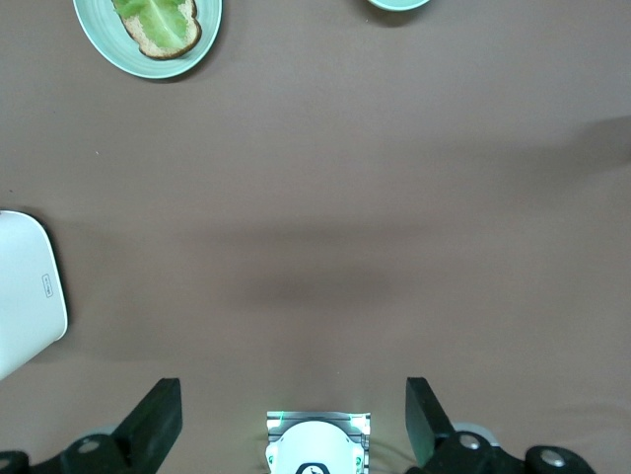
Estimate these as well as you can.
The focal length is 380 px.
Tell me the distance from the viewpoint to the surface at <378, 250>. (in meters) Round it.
0.63
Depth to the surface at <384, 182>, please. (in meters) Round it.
0.59
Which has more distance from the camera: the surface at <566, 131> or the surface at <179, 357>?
surface at <179, 357>
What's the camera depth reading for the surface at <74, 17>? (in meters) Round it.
0.53
